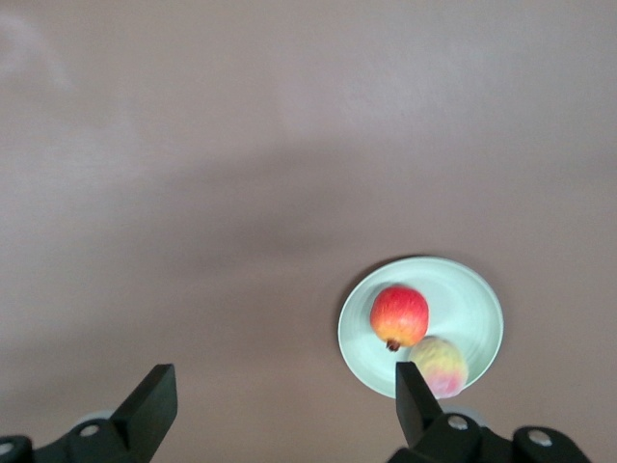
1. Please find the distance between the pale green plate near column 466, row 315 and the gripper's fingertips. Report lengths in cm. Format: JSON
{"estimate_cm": 43.5}
